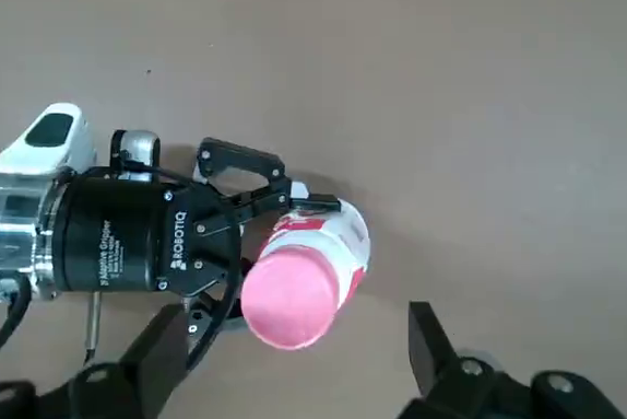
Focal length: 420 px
Tell me how wide the pink cap is. (in millimeters) Roughly is fine. Say it as you would aloud.
=> forty-five millimetres
